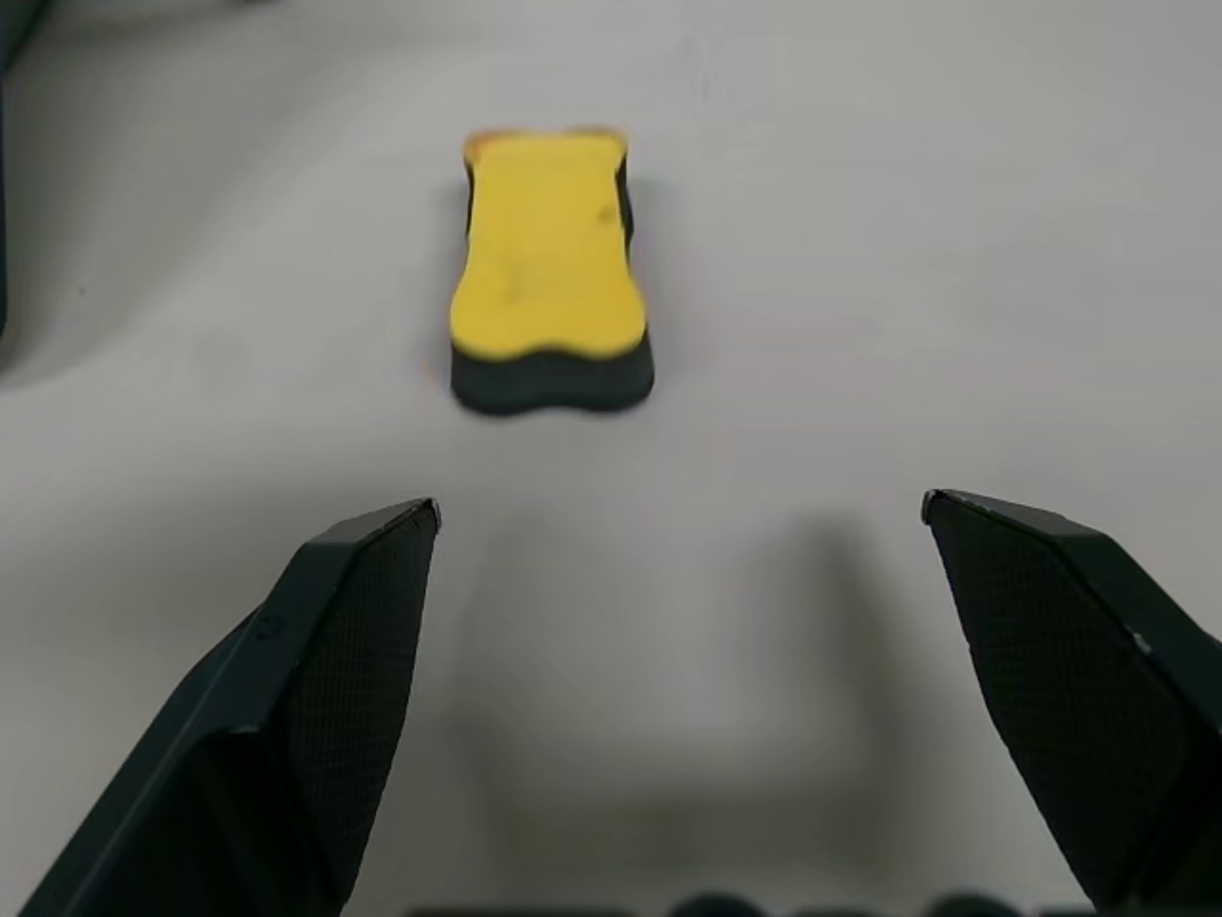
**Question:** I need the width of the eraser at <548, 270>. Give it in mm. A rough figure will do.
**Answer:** 33

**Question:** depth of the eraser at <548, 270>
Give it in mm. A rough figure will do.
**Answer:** 146

